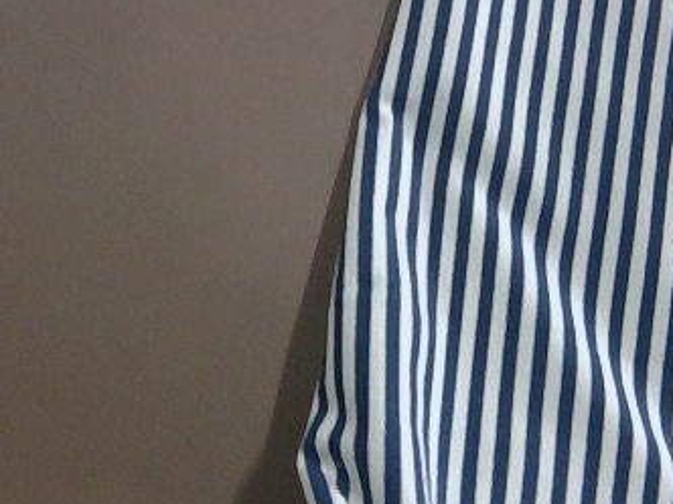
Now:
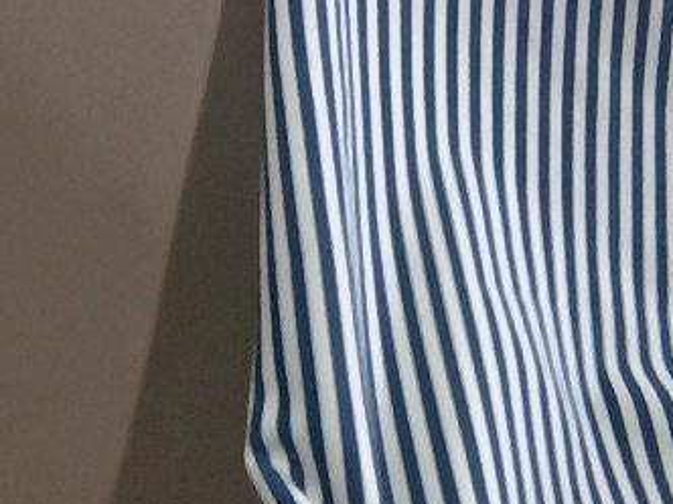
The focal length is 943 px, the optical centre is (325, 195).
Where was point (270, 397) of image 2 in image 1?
moved
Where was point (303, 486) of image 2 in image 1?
moved
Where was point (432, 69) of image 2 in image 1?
out of view
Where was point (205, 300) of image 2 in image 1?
out of view
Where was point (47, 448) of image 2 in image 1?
out of view
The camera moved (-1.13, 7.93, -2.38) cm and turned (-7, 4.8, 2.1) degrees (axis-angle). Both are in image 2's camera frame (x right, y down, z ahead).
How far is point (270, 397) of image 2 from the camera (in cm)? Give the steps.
Same point in image 1: it moved, so can't triangulate
Depth ≈ 19.0 cm
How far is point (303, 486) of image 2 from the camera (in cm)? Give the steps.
Same point in image 1: it moved, so can't triangulate
Depth ≈ 18.1 cm
